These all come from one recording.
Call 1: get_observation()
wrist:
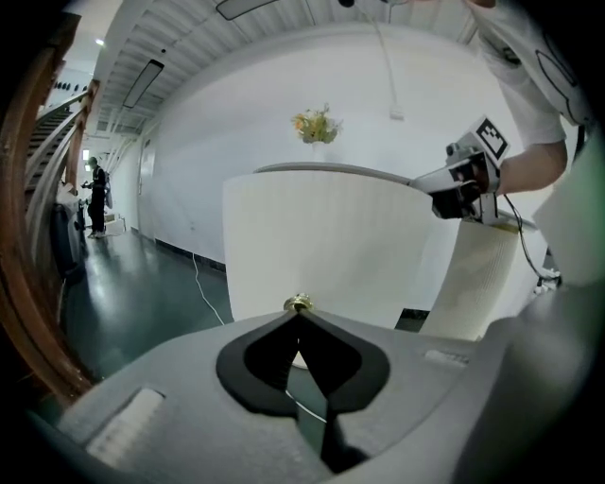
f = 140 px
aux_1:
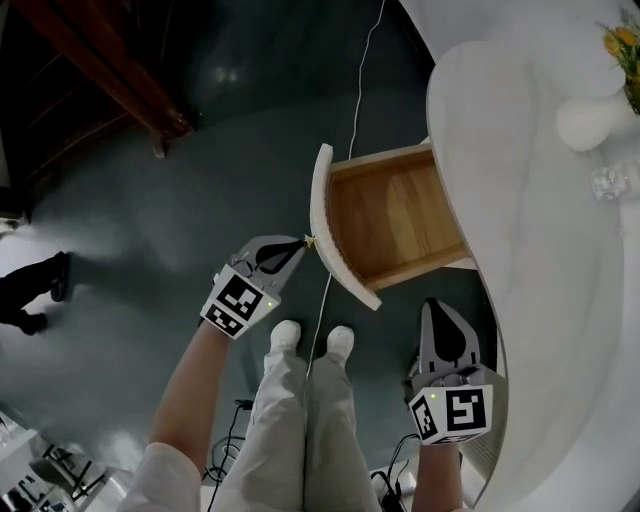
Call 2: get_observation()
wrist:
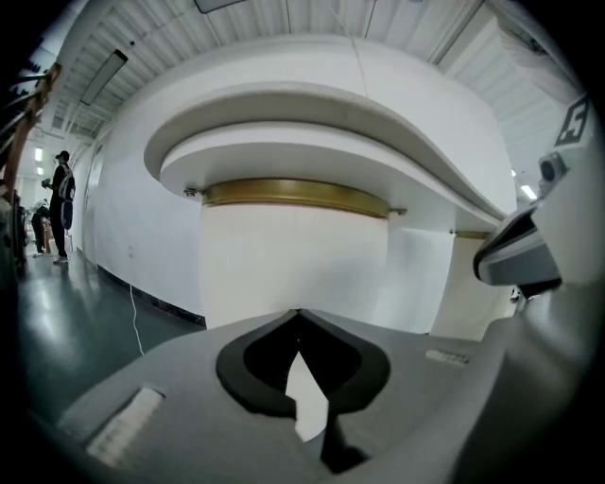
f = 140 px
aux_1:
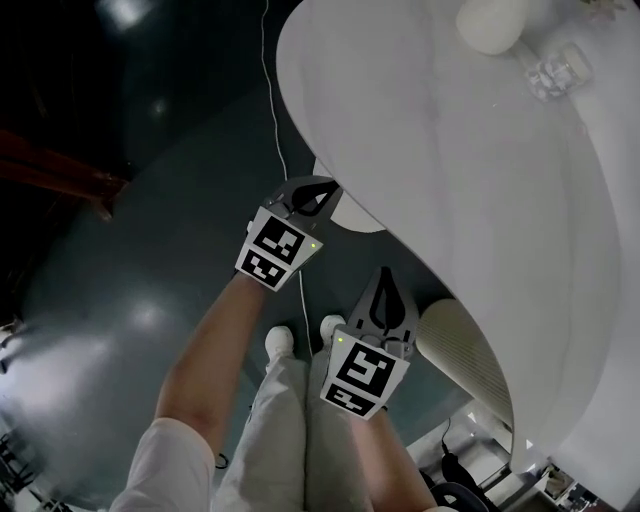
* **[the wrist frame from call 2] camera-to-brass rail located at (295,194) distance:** 12.6 cm
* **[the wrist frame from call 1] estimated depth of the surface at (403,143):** 65.9 cm
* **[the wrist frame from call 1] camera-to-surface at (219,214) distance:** 117.4 cm
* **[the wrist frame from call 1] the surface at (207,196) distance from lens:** 118.8 cm
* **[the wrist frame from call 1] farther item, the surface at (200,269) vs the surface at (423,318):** the surface at (200,269)
